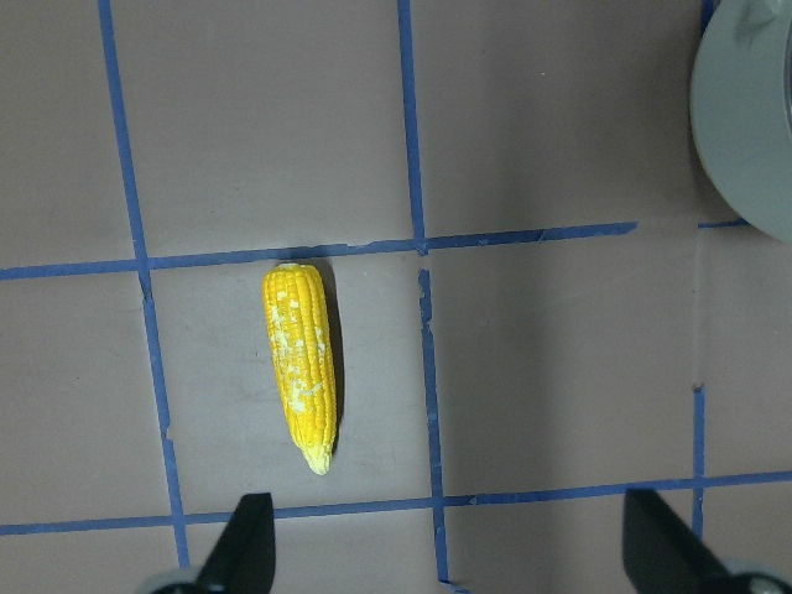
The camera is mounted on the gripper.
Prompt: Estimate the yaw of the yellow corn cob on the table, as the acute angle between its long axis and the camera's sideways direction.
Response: 83°

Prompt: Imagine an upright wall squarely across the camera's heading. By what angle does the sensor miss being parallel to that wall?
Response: 79°

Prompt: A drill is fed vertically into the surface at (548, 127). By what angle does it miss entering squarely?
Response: 0°

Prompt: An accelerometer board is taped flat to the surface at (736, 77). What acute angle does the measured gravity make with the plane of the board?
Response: 12°

